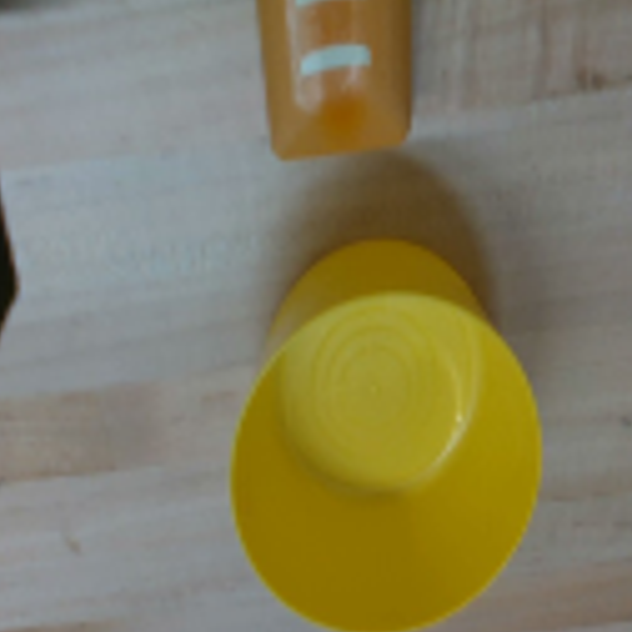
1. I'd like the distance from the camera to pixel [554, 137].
21.3 cm
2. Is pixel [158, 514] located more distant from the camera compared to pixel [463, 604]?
yes
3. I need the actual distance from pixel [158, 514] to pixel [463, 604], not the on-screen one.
13.4 cm
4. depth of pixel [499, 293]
23.6 cm
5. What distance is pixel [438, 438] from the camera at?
25.7 cm
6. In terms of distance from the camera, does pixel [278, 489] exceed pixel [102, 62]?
yes
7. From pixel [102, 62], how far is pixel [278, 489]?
13.4 cm
